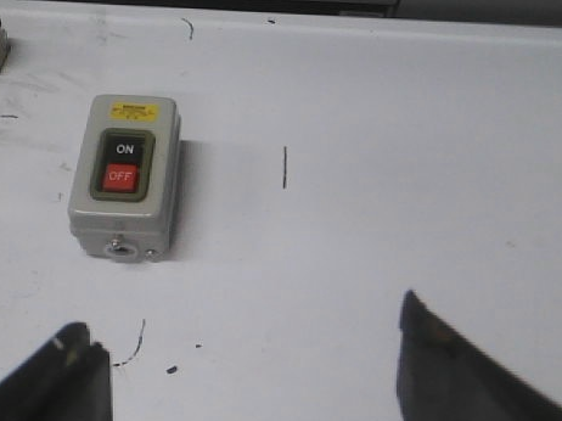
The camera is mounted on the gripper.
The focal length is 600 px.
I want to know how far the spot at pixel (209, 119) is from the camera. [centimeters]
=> 44.5 centimeters from the camera.
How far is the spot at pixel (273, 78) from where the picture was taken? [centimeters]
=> It's about 47.3 centimeters away.
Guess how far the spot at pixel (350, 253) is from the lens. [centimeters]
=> It's 39.3 centimeters away.
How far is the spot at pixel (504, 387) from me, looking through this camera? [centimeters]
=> The spot at pixel (504, 387) sits about 8.7 centimeters away.
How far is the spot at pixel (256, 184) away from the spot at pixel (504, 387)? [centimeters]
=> Around 33.6 centimeters.
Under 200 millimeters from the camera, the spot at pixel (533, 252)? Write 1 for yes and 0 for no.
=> 0
